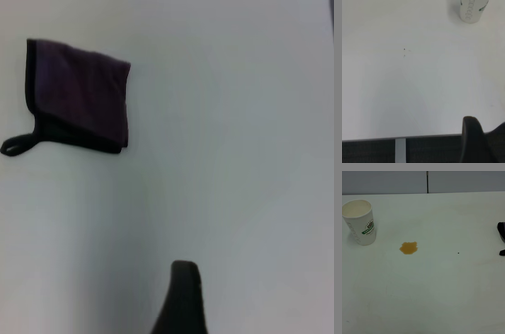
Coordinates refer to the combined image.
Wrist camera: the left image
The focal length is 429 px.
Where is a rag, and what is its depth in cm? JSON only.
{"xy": [78, 95], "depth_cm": 46.3}
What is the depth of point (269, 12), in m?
0.550
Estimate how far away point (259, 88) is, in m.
0.522
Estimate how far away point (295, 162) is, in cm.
50.8
